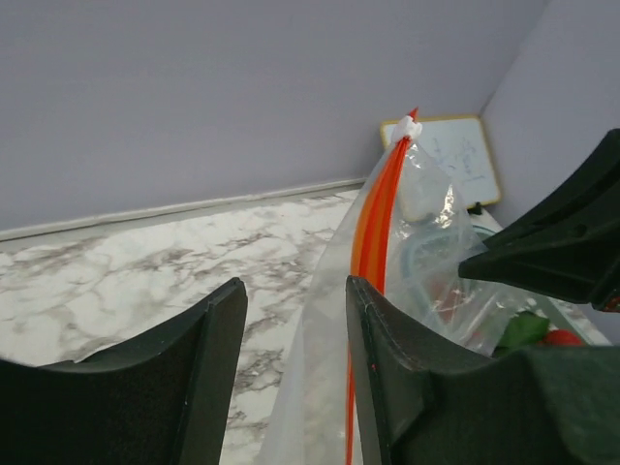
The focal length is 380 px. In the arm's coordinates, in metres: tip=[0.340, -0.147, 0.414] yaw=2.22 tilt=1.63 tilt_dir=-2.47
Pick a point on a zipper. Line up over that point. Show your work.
Zipper: at (373, 233)
Going straight down, the gripper lands: below the image
Gap right in the image: about 0.041 m
Gap up in the image: about 0.046 m
Image right, in the arm's axes = (cos(yaw), sin(yaw)) = (cos(2.22), sin(2.22)) = (-0.605, 0.797)
Image up, in the arm's axes = (-sin(yaw), cos(yaw)) = (-0.797, -0.605)
Move = gap right * image right + gap up * image up = 0.041 * (-0.605, 0.797) + 0.046 * (-0.797, -0.605) = (-0.061, 0.005) m
Target = tip + move = (0.340, -0.147) + (-0.061, 0.005) = (0.279, -0.142) m
Length of the move = sqrt((-0.061)^2 + 0.005^2) = 0.061 m
Lined up before moving (within 0.02 m)? 0.061 >= 0.02, so no
